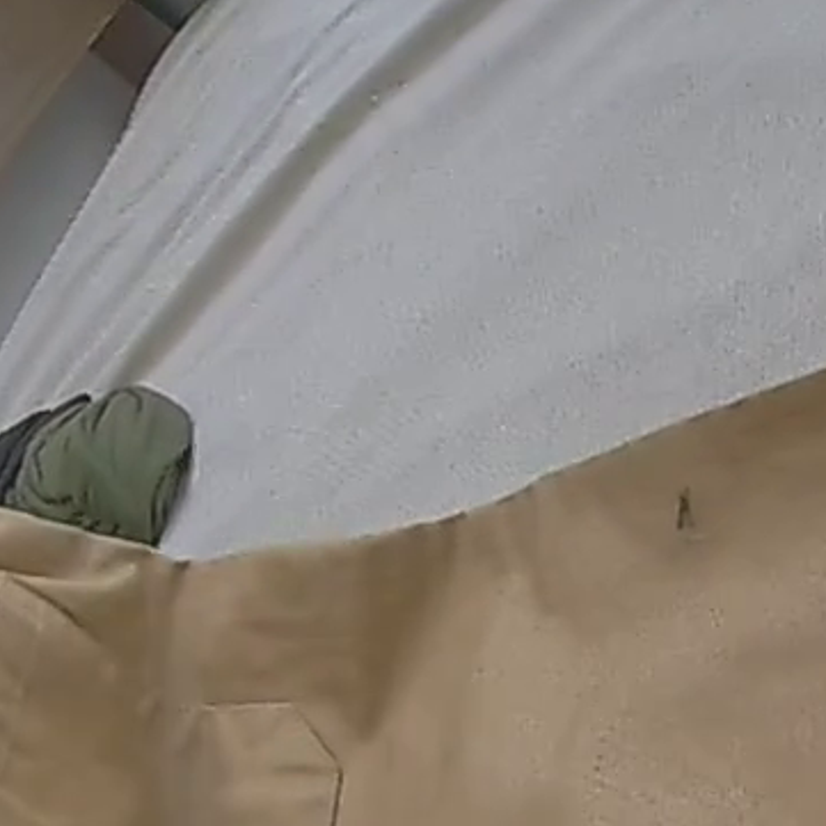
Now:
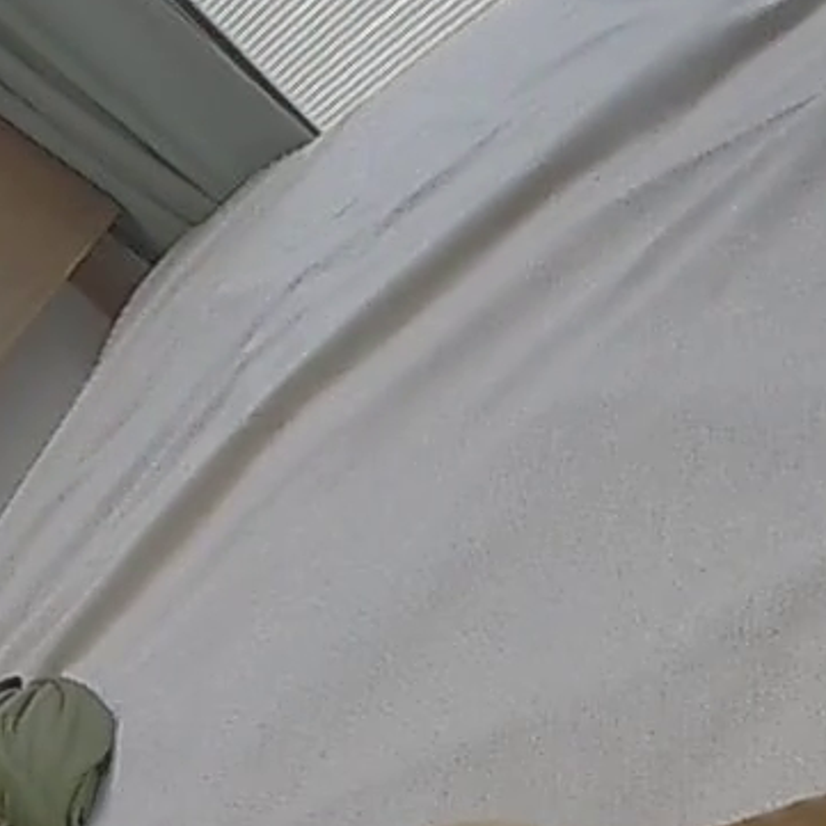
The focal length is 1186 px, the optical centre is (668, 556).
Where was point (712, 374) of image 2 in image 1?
[797, 31]
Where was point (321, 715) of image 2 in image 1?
[414, 371]
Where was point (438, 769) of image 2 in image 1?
[542, 394]
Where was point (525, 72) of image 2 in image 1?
out of view
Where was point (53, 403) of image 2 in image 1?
[84, 171]
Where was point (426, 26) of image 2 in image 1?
out of view
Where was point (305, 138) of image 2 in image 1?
out of view
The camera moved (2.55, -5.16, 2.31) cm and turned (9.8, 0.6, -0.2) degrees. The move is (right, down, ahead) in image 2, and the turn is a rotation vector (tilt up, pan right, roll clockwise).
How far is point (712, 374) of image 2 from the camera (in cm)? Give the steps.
In image 1: (797, 31)
Lens distortion: too large to triangulate
Estimated depth ≈ 38.8 cm
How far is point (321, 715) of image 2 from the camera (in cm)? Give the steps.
In image 1: (414, 371)
Lens distortion: too large to triangulate
Estimated depth ≈ 41.7 cm
